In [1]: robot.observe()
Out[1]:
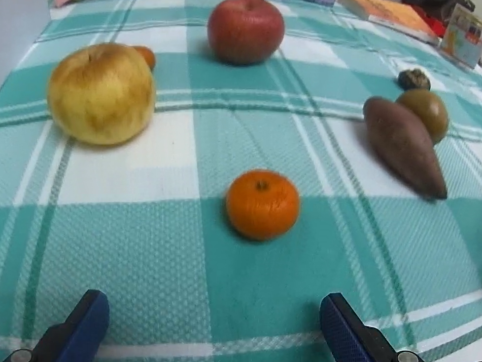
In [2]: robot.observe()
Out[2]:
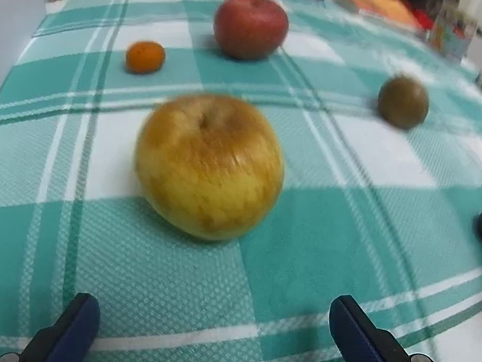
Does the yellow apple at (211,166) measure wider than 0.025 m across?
yep
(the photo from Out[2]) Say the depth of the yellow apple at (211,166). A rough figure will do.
Its depth is about 0.11 m.
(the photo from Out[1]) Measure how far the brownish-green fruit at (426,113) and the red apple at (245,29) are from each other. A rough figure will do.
My estimate is 0.16 m.
